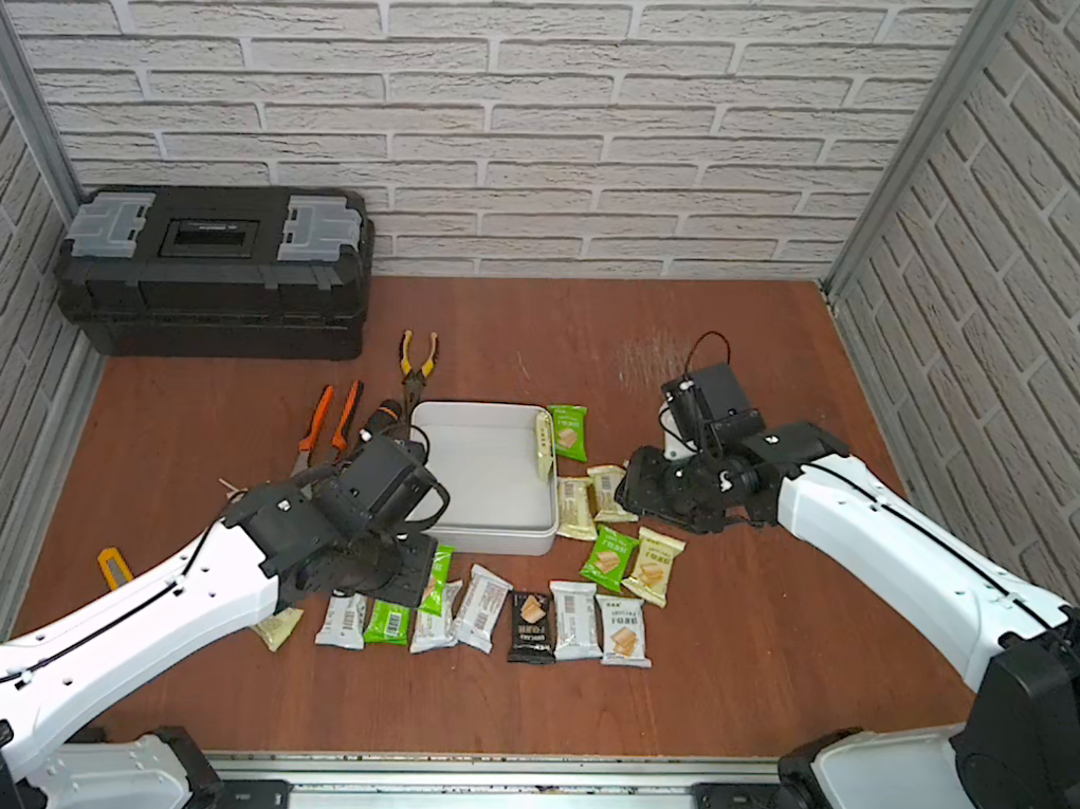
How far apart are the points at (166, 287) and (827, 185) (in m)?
0.960
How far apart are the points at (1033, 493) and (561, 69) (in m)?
0.744
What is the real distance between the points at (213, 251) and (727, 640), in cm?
79.4
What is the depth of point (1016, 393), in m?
0.884
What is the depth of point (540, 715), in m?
0.827
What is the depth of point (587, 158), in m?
1.092
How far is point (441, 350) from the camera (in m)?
1.139
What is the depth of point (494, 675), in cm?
84.8
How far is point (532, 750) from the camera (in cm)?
80.5
